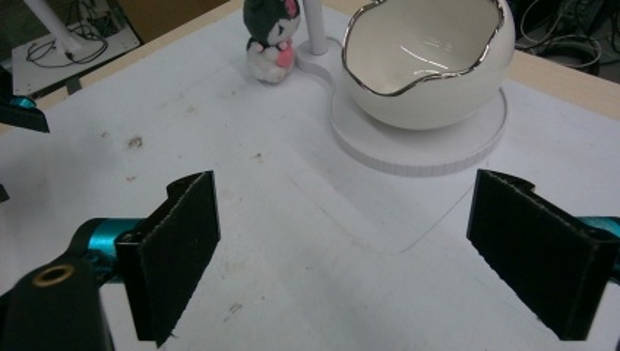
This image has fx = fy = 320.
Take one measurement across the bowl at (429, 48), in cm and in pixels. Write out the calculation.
Actual span ≈ 12.5 cm
Opposite edges: (344, 65), (508, 65)
Span in the image = 508 - 344 = 164 px
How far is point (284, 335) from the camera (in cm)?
21.3
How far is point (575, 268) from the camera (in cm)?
6.5
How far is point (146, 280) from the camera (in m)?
0.064
